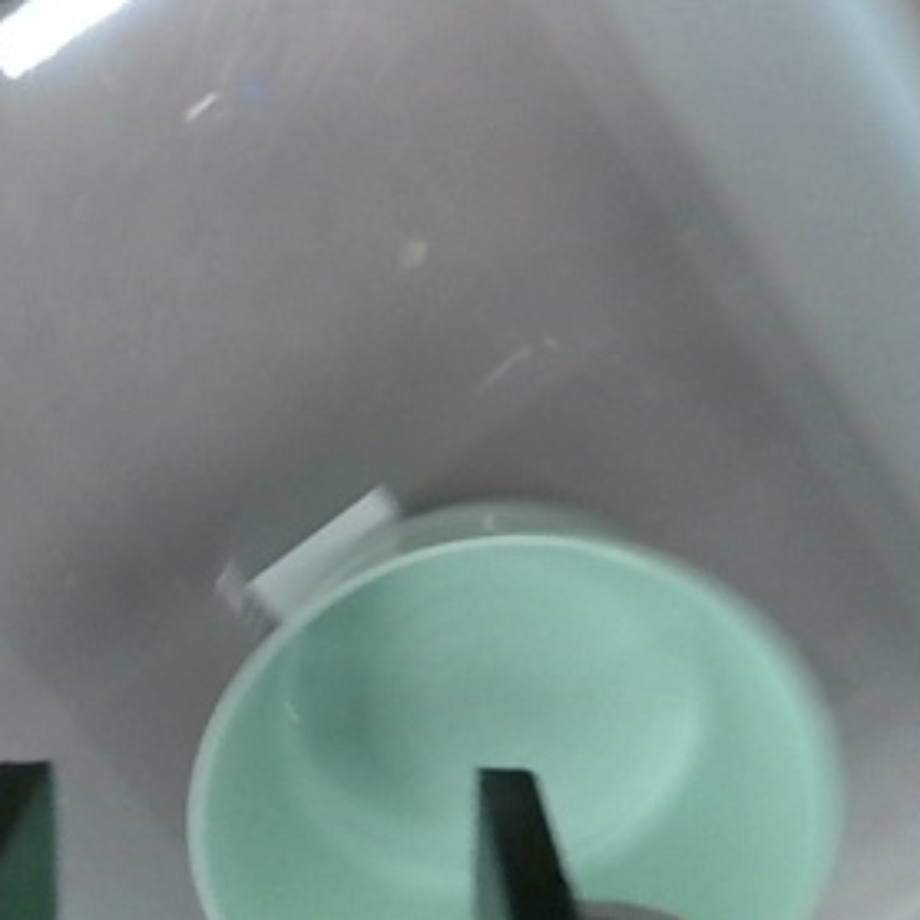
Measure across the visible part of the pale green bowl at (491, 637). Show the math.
Actual size ~ 13.1 cm
Opposite edges: (197, 877), (809, 682)
Size in pixels = sqrt((809 - 197)**2 + (877 - 682)**2) = 642 px
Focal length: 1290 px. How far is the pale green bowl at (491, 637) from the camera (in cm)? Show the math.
Distance = focal length * actual size / size in pixels = 1290 * 13.1 / 642 = 26.3 cm
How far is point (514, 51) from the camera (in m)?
0.26
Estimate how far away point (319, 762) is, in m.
0.29
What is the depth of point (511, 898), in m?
0.12
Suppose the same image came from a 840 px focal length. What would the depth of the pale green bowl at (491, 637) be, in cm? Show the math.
Distance = focal length * actual size / size in pixels = 840 * 13.1 / 642 = 17.1 cm
